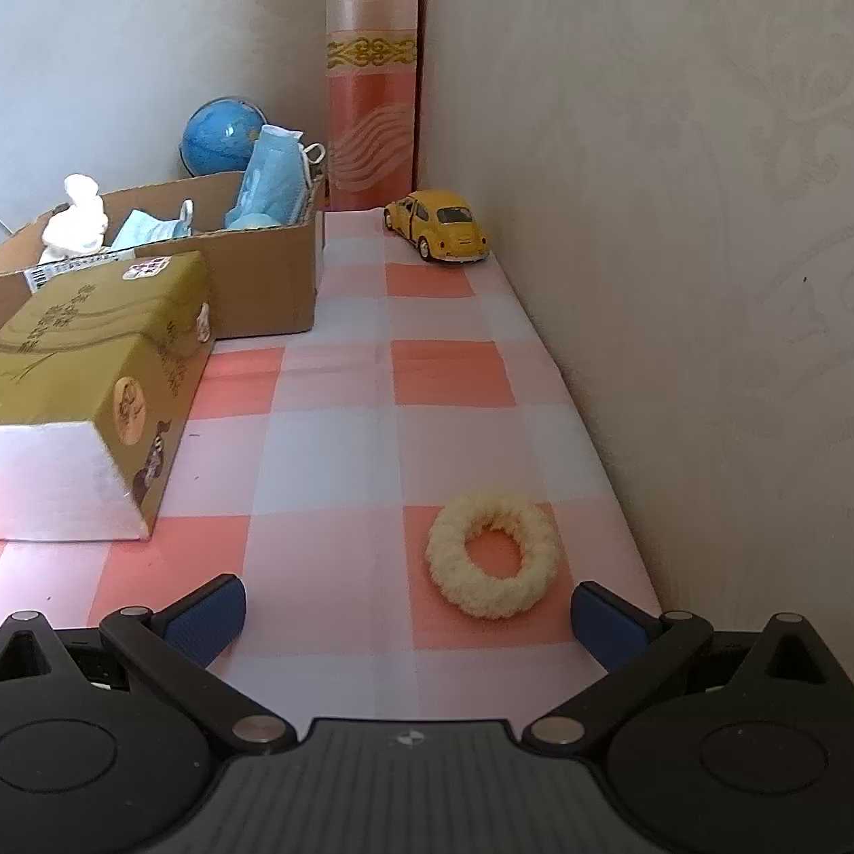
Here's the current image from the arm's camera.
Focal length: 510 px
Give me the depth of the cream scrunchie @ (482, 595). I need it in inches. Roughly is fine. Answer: About 6 inches from the camera.
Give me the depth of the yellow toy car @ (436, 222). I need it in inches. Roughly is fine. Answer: About 13 inches from the camera.
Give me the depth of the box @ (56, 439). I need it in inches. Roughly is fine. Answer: About 5 inches from the camera.
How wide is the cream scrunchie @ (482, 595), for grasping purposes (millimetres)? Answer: My estimate is 41 millimetres.
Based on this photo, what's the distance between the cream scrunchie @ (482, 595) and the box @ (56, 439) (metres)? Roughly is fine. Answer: Best guess: 0.14 metres.
